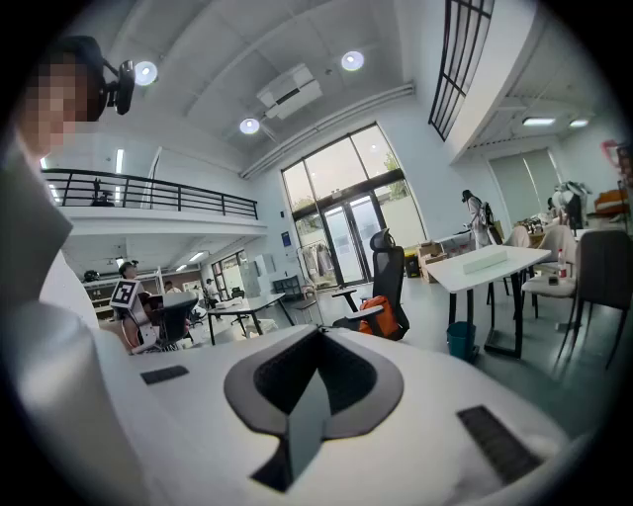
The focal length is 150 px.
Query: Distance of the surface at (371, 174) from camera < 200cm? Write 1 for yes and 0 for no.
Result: 0
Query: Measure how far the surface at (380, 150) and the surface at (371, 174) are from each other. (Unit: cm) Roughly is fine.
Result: 77cm
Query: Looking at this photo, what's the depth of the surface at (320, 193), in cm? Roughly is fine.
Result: 433cm
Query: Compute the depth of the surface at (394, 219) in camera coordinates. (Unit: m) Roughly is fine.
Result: 3.51m
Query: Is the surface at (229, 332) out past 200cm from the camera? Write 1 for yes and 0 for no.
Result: 1
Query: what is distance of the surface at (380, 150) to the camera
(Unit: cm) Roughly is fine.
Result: 350cm
